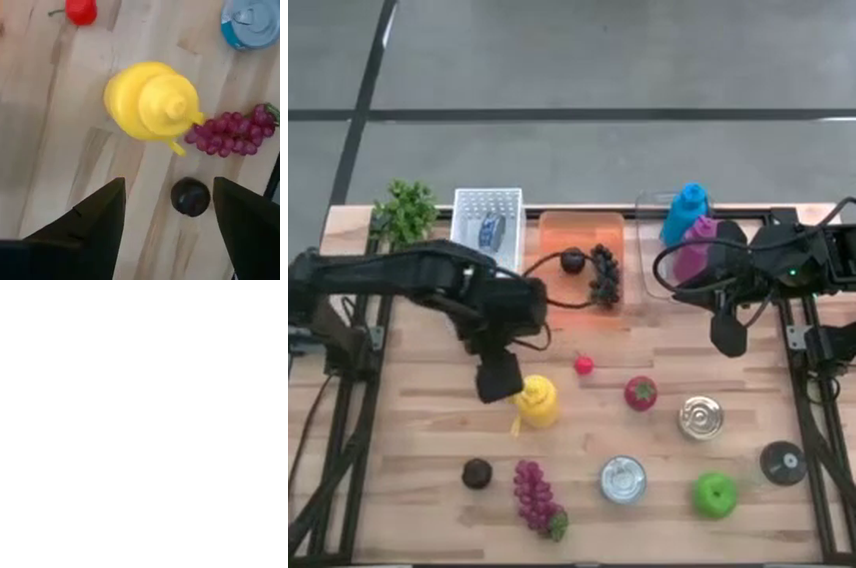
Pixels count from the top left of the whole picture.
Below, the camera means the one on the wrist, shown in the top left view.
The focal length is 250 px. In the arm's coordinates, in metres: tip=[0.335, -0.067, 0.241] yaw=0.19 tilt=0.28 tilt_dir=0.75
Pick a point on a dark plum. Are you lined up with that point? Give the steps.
Dark plum: at (191, 196)
Where the gripper would land: (112, 121)
Gap right in the picture ≈ 0.101 m
Gap up in the picture ≈ -0.105 m
Picture right, in the arm's axes = (cos(yaw), sin(yaw)) = (cos(0.19), sin(0.19)) = (0.982, 0.189)
Picture up, in the arm's axes = (-sin(yaw), cos(yaw)) = (-0.189, 0.982)
Move = gap right · picture right + gap up · picture up = 0.101 · (0.982, 0.189) + (-0.105) · (-0.189, 0.982) = (0.119, -0.084) m
New position = tip + move = (0.335, -0.067) + (0.119, -0.084) = (0.454, -0.151) m
Distance to move = √(0.119² + (-0.084)²) = 0.146 m
Lined up (within 0.02 m)? 0.146 ≥ 0.02, so no
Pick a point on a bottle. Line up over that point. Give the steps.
Bottle: at (150, 101)
Where the gripper would land: (112, 121)
Gap right in the picture ≈ 0.009 m
Gap up in the picture ≈ 0.033 m
Picture right, in the arm's axes = (cos(yaw), sin(yaw)) = (cos(0.19), sin(0.19)) = (0.982, 0.189)
Picture up, in the arm's axes = (-sin(yaw), cos(yaw)) = (-0.189, 0.982)
Move = gap right · picture right + gap up · picture up = 0.009 · (0.982, 0.189) + 0.033 · (-0.189, 0.982) = (0.003, 0.034) m
New position = tip + move = (0.335, -0.067) + (0.003, 0.034) = (0.338, -0.033) m
Distance to move = √(0.003² + 0.034²) = 0.034 m
Lined up already (within 0.02 m)? 0.034 ≥ 0.02, so no
